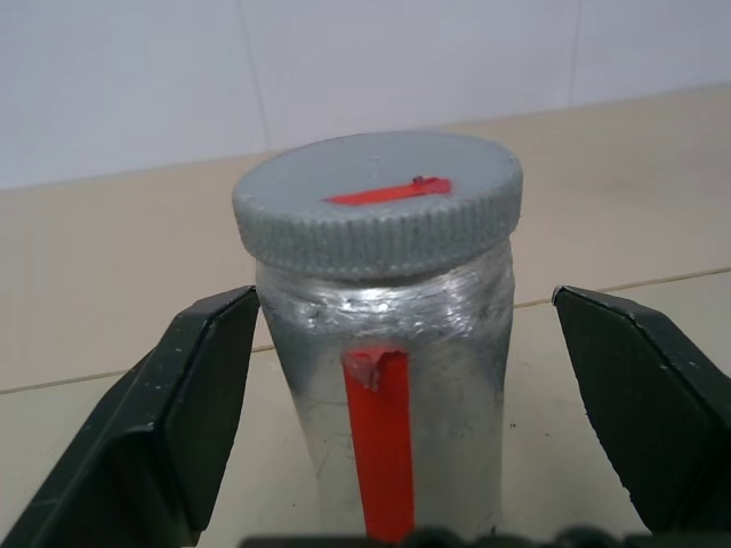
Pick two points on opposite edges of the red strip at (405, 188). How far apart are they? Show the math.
Real size ~ 1.8 cm
Opposite edges: (326, 199), (450, 182)
Size in the image = sqrt((450 - 326)**2 + (199 - 182)**2) = 125 px
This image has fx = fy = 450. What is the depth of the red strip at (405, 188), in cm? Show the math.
Distance = focal length * real size / size in the image = 450 * 1.8 / 125 = 6.5 cm
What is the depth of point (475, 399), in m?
0.09
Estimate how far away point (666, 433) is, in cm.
6.5
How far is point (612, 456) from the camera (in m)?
0.08
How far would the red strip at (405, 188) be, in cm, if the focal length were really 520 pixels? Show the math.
Distance = focal length * real size / size in the image = 520 * 1.8 / 125 = 7.5 cm
